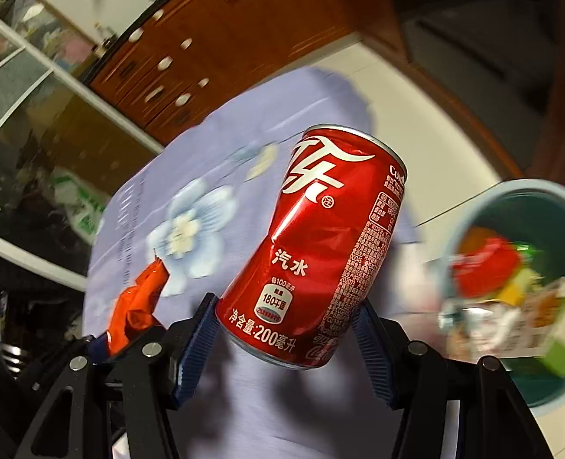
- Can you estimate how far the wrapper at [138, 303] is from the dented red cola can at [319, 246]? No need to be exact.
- Somewhere around 14 cm.
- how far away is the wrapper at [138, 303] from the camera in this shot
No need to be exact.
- I'd say 16 cm.
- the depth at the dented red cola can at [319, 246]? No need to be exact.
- It's about 9 cm away.
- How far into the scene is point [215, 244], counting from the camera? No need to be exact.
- It's roughly 29 cm from the lens.
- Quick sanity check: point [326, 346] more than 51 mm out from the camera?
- Yes
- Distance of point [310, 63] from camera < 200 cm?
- Yes
